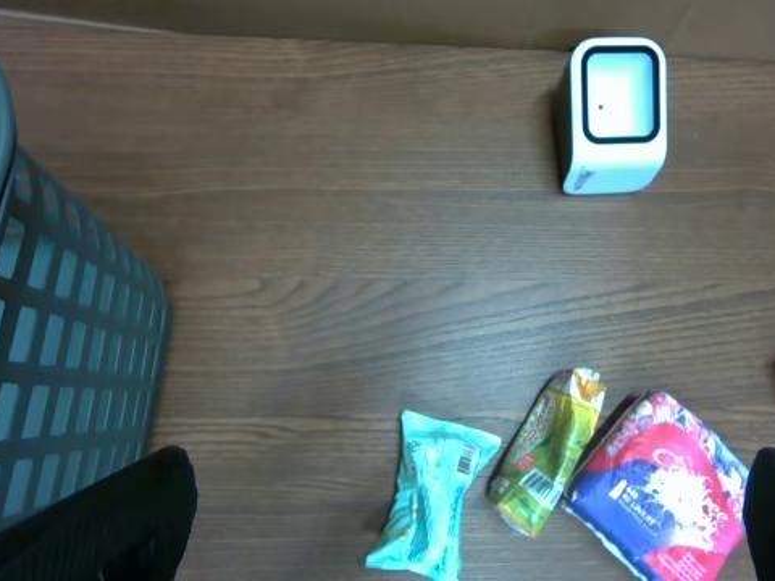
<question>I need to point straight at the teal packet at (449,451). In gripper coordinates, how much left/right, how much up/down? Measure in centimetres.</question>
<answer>left by 1.1 centimetres, down by 23.5 centimetres</answer>
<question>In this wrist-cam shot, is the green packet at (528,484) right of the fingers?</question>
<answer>yes</answer>
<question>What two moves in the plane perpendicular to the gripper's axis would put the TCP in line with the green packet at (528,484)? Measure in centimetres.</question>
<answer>right by 5.1 centimetres, down by 24.0 centimetres</answer>
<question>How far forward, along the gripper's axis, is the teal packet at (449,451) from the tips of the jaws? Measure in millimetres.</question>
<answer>approx. 259 millimetres</answer>
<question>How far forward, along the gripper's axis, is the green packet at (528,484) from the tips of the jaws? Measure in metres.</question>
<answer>approx. 0.227 metres</answer>
